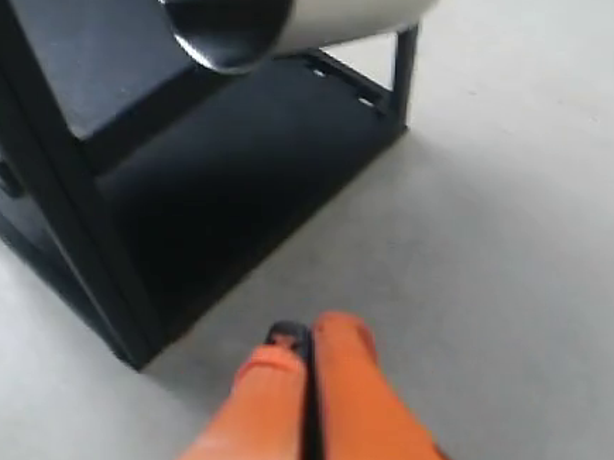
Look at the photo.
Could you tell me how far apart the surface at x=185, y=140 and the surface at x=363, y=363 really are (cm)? approx 35.7 centimetres
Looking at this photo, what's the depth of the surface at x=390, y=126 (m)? It's 0.447 metres away.
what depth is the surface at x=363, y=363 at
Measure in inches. Close to 3.9 inches.
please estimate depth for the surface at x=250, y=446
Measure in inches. It's roughly 3.1 inches from the lens.
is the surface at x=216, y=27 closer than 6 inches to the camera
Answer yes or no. no
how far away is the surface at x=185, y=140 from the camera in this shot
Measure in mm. The camera is 438 millimetres from the surface at x=185, y=140.
